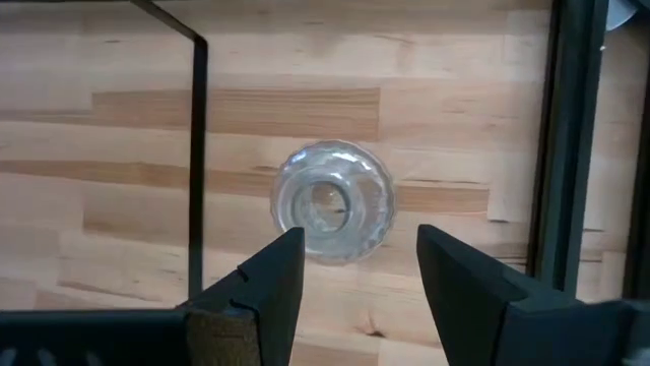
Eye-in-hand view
the black shelf leg at <198, 152> L-R distance from jaws ... Left by 110 mm.
end effector to the black shelf leg at <198, 152> axial ... 142 mm.
